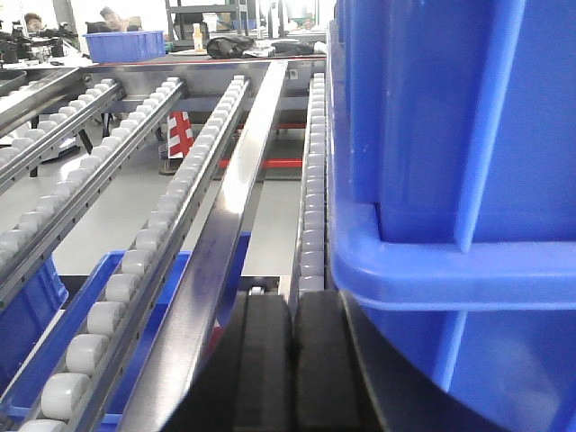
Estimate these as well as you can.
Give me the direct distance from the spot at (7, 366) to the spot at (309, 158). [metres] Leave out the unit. 0.685
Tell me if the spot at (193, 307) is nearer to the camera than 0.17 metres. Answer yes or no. No
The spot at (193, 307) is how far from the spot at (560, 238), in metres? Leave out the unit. 0.261
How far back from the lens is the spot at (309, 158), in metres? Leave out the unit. 0.655
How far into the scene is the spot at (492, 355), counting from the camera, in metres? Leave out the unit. 0.205
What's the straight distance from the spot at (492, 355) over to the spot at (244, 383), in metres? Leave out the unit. 0.168
